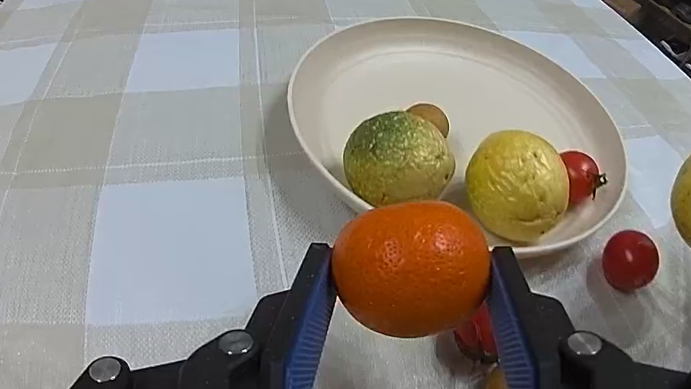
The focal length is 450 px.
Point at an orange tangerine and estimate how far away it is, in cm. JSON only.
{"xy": [411, 269], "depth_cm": 9.9}
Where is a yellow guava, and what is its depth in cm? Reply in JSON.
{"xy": [516, 185], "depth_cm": 18.6}
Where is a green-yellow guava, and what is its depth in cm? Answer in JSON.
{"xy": [398, 158], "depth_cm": 18.3}
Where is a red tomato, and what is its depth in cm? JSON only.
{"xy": [582, 176], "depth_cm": 22.4}
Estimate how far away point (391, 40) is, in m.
0.306
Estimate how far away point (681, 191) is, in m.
0.157
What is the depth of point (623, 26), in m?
0.485
